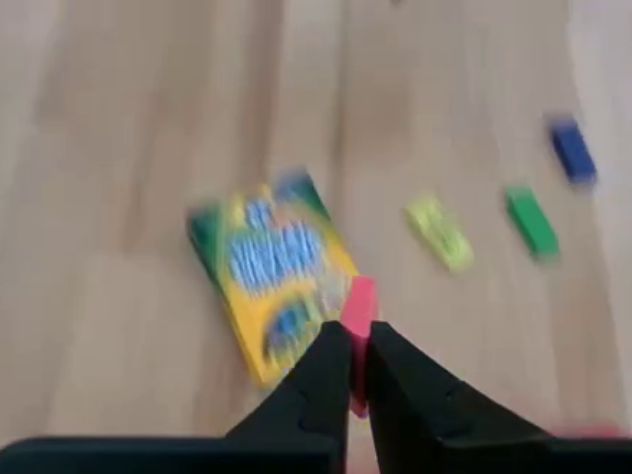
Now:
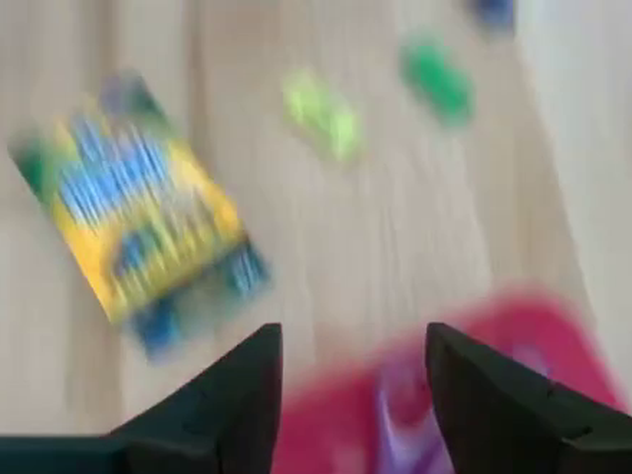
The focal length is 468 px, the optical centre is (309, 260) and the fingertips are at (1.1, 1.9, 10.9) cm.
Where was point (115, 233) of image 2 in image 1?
[272, 305]
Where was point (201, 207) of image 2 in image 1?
[349, 295]
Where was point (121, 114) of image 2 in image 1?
[291, 204]
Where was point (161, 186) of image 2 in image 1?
[316, 271]
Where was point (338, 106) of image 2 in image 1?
[453, 225]
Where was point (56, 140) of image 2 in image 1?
[231, 214]
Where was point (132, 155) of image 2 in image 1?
[294, 240]
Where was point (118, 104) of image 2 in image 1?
[290, 197]
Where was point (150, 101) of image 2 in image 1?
[318, 200]
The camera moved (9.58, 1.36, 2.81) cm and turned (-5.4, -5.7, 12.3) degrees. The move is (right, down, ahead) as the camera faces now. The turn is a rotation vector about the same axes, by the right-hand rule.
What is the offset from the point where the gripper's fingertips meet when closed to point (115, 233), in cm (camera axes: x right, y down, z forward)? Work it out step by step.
Same point in image 1: (272, 305)
Lens distortion: small
Without the rotation = (272, 305) rotated by (5.4, 5.7, -12.3) degrees = (324, 263)
Shift in x = 324 - 115 = 209 px
Pixels from centre = 324 - 309 = 15 px
Depth = (focal length * move right - pixels from centre * move ahead) / shift = (468 * 9.58 - 15 * 2.81) / 209 = (4483.44 - 42.15) / 209 = 4441.29 / 209 = 21.3 cm
Right of the camera = (x - centre x) * depth / focal length = (115 - 309) * 21.3 / 468 = -8.8 cm
Down from the camera = (y - centre y) * depth / focal length = (233 - 260) * 21.3 / 468 = -1.2 cm
From the fingertips = (right, down, depth) - fingertips = (-8.8, -1.2, 21.3) - (1.1, 1.9, 10.9) = (-9.9, -3.1, 10.4) cm
Would the fingertips close on that exact spot? no
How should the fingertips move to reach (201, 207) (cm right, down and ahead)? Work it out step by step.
Same point in image 1: (349, 295)
Lens distortion: small
Without the rotation = (349, 295) rotated by (5.4, 5.7, -12.3) degrees = (398, 237)
Shift in x = 398 - 201 = 197 px
Pixels from centre = 398 - 309 = 89 px
Depth = (focal length * move right - pixels from centre * move ahead) / shift = (468 * 9.58 - 89 * 2.81) / 197 = (4483.44 - 250.09) / 197 = 4233.35 / 197 = 21.5 cm
Right of the camera = (x - centre x) * depth / focal length = (201 - 309) * 21.5 / 468 = -5.0 cm
Down from the camera = (y - centre y) * depth / focal length = (207 - 260) * 21.5 / 468 = -2.4 cm
From the fingertips = (right, down, depth) - fingertips = (-5.0, -2.4, 21.5) - (1.1, 1.9, 10.9) = (-6.1, -4.3, 10.6) cm
Would the fingertips close on that exact spot? no
